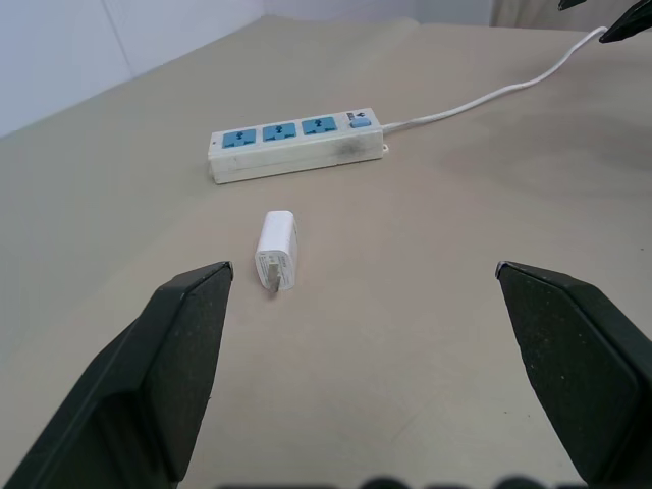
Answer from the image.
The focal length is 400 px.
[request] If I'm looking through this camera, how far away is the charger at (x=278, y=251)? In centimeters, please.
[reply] Around 27.0 cm.
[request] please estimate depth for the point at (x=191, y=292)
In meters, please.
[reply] Roughly 0.078 m.
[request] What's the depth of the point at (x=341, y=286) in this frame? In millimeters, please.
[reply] 283 mm or so.
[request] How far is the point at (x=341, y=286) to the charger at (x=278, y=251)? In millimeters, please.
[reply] It comes to 51 mm.
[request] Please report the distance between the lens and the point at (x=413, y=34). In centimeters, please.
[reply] The camera is 69.6 cm from the point at (x=413, y=34).
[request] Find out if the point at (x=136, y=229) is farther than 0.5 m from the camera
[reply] no
